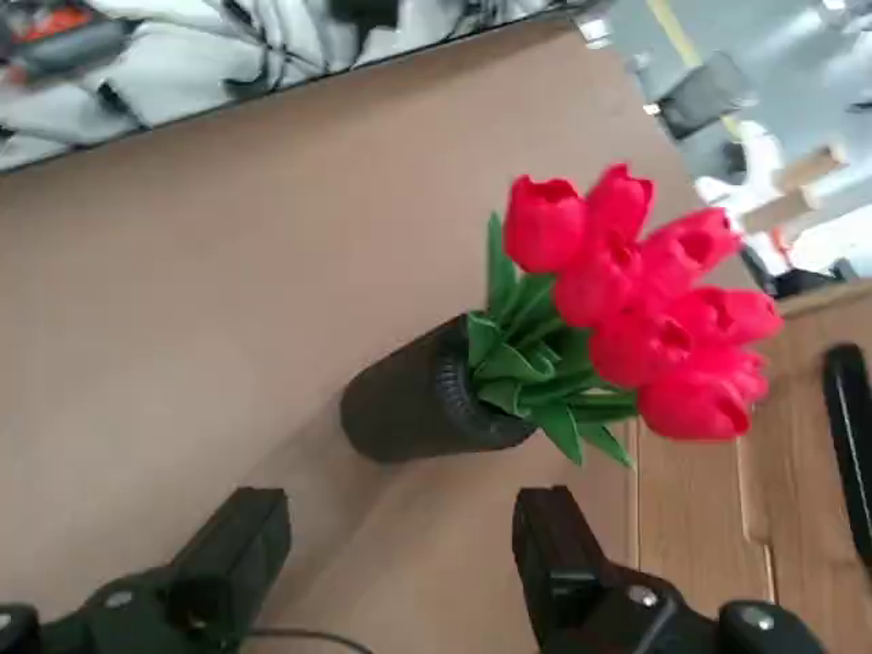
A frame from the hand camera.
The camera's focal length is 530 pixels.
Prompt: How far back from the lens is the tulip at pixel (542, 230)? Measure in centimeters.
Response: 21.9 cm

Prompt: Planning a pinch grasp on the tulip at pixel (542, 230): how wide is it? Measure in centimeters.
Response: 3.3 cm

